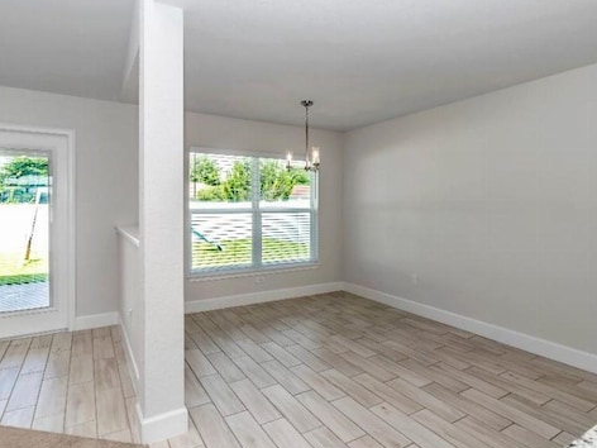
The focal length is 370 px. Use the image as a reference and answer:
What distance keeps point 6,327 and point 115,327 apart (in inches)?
38.5

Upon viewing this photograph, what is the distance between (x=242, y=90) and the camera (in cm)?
384

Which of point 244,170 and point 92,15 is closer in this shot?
point 92,15

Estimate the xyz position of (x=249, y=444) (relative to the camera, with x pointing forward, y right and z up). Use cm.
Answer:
(224, -27, -128)

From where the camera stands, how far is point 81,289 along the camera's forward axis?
14.5 ft

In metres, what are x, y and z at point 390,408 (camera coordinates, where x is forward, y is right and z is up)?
(2.53, 0.64, -1.26)

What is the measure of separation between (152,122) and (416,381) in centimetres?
261

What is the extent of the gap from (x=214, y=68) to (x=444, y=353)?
3.28 m

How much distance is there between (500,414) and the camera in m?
2.37

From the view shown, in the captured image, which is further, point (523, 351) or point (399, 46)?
point (523, 351)

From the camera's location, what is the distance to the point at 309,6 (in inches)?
85.1

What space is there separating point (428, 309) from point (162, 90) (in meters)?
3.70

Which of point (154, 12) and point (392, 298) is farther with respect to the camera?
point (392, 298)

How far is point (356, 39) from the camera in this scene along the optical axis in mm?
2574

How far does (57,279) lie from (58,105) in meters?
1.87

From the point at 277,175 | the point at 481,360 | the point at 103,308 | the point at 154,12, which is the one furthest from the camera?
the point at 277,175

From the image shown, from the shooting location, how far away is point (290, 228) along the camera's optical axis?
220 inches

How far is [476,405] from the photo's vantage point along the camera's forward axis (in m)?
2.49

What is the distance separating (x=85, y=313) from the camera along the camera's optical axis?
443 centimetres

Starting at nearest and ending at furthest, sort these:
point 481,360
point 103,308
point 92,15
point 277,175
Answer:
1. point 92,15
2. point 481,360
3. point 103,308
4. point 277,175

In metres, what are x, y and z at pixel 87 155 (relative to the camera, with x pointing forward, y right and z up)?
(4.37, -2.31, 0.77)

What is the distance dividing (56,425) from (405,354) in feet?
8.66

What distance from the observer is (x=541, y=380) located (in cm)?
279
